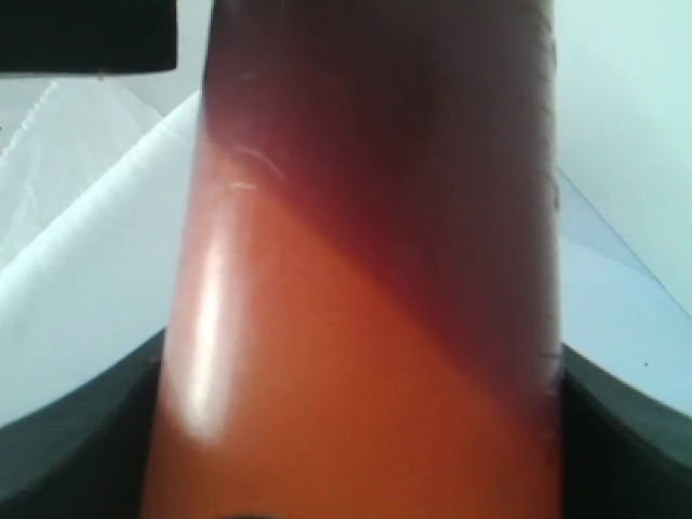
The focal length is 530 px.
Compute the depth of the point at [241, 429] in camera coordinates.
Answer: 7.7 centimetres
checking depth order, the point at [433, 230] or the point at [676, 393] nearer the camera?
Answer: The point at [433, 230]
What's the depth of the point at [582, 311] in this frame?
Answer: 43.4 centimetres
